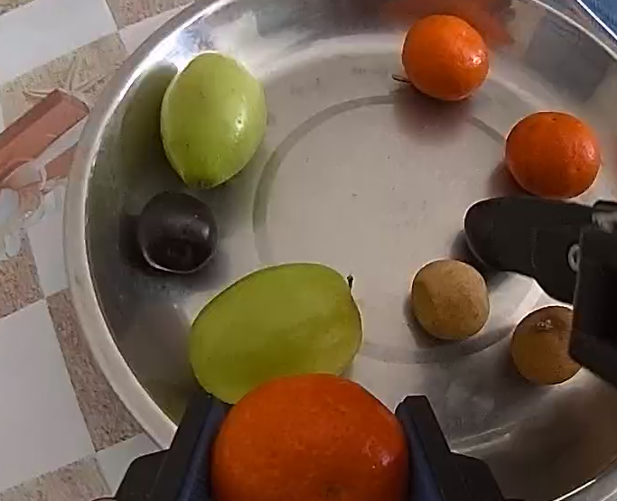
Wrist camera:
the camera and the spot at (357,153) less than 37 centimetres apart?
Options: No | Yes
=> Yes
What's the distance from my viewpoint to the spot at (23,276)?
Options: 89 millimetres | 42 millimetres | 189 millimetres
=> 189 millimetres
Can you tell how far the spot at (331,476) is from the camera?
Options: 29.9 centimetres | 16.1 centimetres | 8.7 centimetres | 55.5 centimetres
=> 8.7 centimetres
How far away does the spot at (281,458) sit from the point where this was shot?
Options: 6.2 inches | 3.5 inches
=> 3.5 inches
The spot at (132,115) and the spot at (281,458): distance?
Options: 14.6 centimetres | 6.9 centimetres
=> 14.6 centimetres
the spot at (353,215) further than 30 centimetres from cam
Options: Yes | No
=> No
